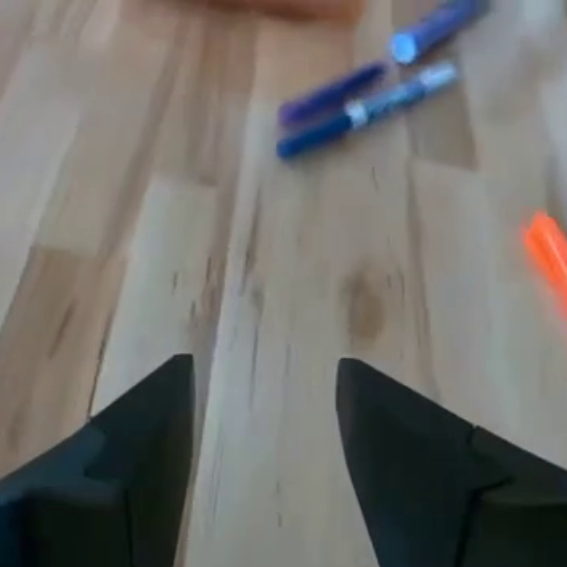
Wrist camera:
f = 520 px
| the purple marker @ (415, 40) vertical offset from gripper line, gripper frame | Up: 0.093 m |
| horizontal and vertical end effector correction for the blue marker @ (370, 110) | Right: 0.068 m and up: 0.053 m |
| finger-to-orange marker @ (548, 246) gap | 0.213 m |
| the purple marker @ (415, 40) left-right relation to gripper | Right |
| fingers to the blue marker @ (370, 110) forward along the tool axis | 0.212 m |
